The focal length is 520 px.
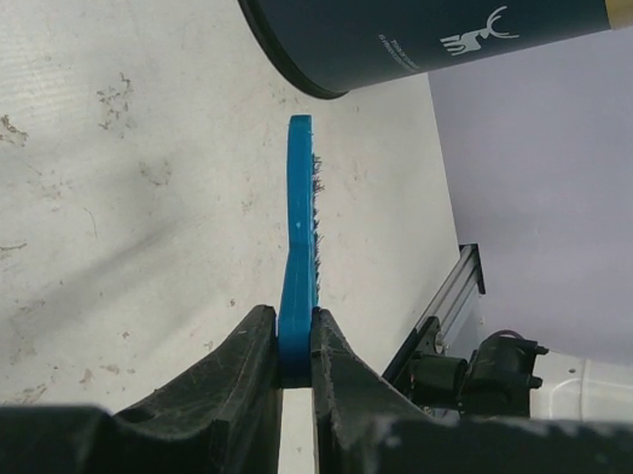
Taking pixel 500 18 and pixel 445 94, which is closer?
pixel 500 18

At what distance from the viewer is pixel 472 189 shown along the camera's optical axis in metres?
0.818

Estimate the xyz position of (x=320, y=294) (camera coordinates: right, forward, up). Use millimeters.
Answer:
(4, 487, -54)

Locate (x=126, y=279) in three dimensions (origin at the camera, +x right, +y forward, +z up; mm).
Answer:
(-114, 311, -25)

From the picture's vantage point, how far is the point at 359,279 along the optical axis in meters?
0.549

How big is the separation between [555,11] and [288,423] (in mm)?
365

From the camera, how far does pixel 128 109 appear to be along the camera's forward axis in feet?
1.044

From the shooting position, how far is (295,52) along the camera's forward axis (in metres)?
0.428

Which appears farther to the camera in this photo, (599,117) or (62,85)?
(599,117)

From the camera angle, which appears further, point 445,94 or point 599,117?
point 445,94

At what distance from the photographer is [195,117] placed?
0.363 meters

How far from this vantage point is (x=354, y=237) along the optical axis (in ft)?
1.780

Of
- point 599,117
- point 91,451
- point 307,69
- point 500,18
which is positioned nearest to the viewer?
point 91,451

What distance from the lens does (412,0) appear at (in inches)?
14.17

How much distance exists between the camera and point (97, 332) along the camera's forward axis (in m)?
0.293

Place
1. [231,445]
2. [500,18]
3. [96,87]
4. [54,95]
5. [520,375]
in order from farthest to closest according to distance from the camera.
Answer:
1. [520,375]
2. [500,18]
3. [96,87]
4. [54,95]
5. [231,445]

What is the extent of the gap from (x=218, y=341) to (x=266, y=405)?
26.7 cm

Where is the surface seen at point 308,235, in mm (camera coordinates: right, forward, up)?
(-3, 180, 0)

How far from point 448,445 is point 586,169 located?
79.2cm

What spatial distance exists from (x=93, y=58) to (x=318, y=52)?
18.4 cm

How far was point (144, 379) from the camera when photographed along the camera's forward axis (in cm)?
31.9

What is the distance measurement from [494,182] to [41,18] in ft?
2.188

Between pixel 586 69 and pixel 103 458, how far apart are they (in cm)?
76.8
